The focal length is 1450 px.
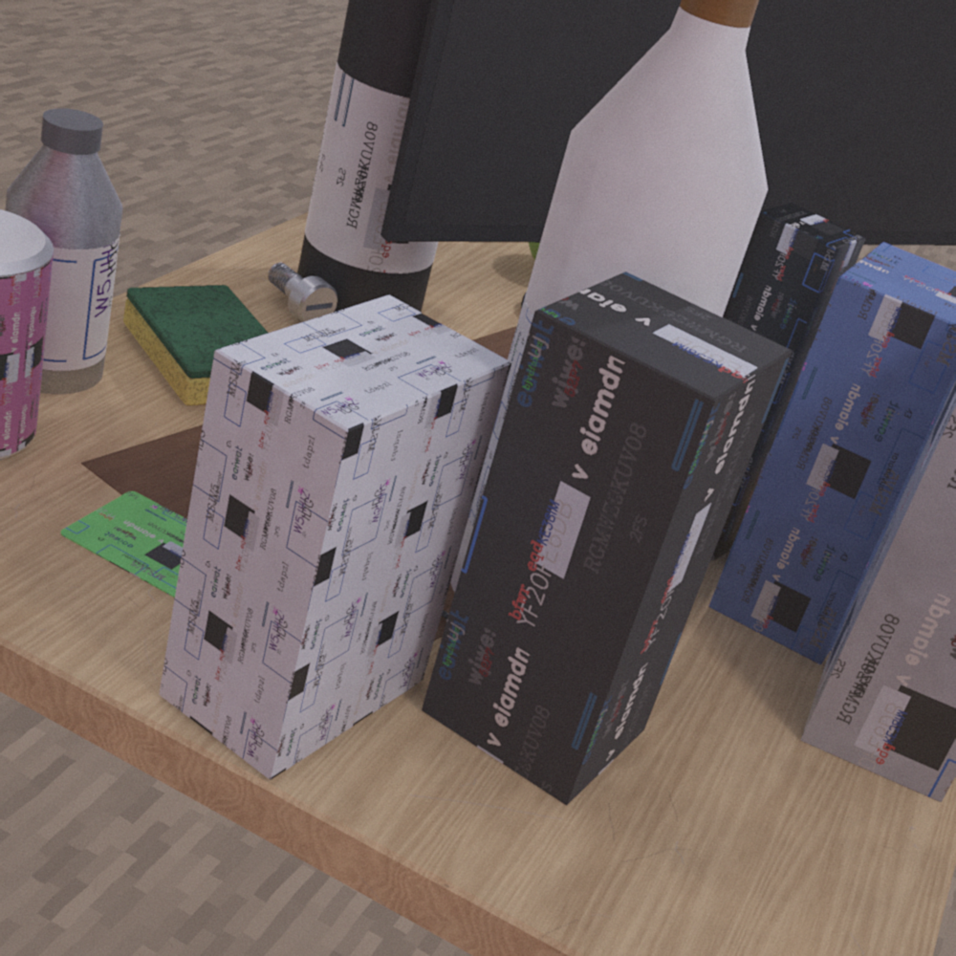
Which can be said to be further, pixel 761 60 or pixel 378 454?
pixel 761 60

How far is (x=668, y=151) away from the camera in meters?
0.59

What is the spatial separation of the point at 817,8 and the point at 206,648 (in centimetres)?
59.2

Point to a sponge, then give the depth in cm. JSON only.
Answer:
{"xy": [187, 331], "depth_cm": 83.8}

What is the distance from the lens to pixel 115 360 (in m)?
0.84

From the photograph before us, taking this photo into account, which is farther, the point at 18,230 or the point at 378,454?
the point at 18,230

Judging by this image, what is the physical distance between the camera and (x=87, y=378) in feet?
2.63

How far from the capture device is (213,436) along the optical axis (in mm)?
541

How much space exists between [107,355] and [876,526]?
44.2 centimetres

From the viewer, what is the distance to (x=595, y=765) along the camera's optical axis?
620 millimetres

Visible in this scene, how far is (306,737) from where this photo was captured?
1.935 feet

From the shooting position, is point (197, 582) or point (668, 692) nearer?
point (197, 582)

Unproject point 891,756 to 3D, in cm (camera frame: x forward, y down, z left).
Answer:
(67.4, 12.9, -19.2)

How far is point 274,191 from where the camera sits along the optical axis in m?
3.67

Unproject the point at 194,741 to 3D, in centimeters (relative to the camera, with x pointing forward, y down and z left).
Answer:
(59.3, 10.7, 11.6)

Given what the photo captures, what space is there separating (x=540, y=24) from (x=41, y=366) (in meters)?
0.34

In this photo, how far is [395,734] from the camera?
625 millimetres

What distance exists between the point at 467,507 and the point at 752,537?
0.648 feet
